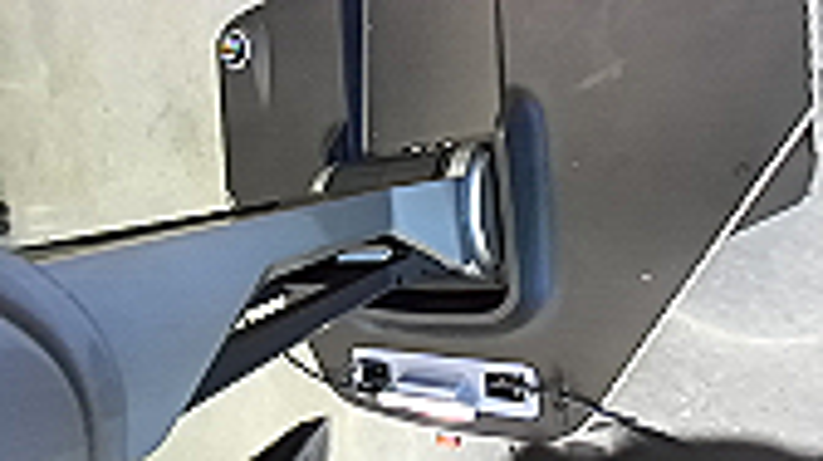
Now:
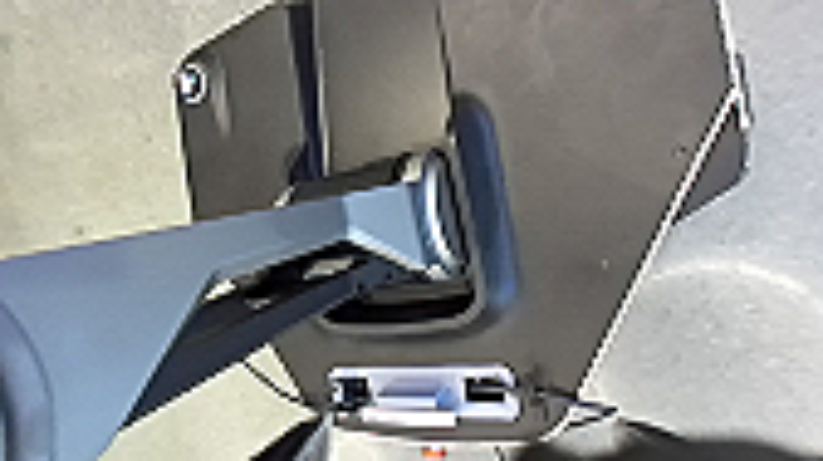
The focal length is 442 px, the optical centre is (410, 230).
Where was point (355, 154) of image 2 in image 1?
[394, 136]
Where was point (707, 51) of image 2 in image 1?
[789, 62]
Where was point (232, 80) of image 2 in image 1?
[276, 50]
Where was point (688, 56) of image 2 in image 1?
[766, 67]
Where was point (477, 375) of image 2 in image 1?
[499, 372]
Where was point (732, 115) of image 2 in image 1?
[805, 138]
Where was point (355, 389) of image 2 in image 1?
[374, 372]
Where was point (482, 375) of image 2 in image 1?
[505, 372]
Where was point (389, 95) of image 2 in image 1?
[436, 79]
